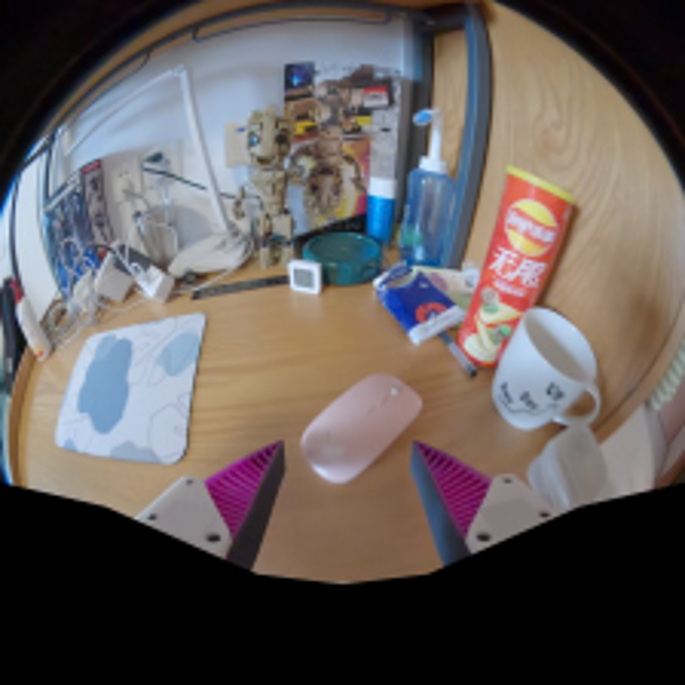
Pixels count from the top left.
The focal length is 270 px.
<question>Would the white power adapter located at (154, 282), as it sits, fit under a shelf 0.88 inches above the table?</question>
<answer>nope</answer>
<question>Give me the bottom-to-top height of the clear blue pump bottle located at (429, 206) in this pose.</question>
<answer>I'd say 7.3 inches.</answer>
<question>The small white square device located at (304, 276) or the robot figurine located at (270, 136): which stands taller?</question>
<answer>It's the robot figurine.</answer>
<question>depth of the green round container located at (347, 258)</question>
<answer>Looks like 15.3 inches.</answer>
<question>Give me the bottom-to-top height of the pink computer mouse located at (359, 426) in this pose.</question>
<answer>It stands 1.0 inches high.</answer>
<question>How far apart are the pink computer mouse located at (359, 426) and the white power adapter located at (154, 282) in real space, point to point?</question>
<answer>I'd say 14.2 inches.</answer>
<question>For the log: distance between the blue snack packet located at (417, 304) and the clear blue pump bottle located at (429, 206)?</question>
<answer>I get 6.1 inches.</answer>
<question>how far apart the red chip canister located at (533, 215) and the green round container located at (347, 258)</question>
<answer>I get 11.0 inches.</answer>
